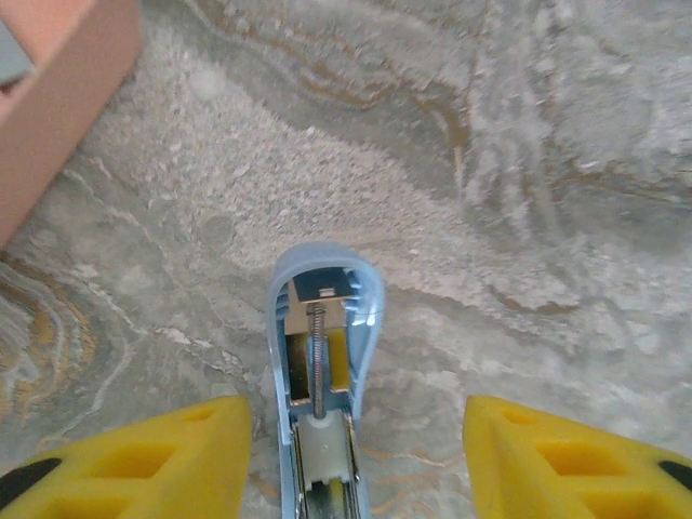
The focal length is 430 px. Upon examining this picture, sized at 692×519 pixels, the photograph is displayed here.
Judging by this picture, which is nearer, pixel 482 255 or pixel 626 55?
pixel 482 255

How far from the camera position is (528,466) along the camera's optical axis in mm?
61

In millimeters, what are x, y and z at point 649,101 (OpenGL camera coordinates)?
(144, 77, -202)

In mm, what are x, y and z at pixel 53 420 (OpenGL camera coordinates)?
(-84, -45, -118)

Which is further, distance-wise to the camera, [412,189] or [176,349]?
[412,189]

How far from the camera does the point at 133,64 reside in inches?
5.58

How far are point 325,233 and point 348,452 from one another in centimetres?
7.1

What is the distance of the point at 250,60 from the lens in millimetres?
156

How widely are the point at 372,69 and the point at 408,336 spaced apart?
105 millimetres

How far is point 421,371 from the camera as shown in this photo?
0.147m

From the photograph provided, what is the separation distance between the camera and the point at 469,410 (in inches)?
3.48

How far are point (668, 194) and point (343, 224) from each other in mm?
155

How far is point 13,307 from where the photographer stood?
12.2 cm

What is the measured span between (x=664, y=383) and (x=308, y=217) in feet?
0.518

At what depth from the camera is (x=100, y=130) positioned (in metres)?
0.138

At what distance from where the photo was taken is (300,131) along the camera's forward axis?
0.508ft

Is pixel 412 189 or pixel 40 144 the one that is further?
pixel 412 189

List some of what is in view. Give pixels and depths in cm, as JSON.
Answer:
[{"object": "flat orange tray", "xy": [60, 108], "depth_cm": 11.0}]
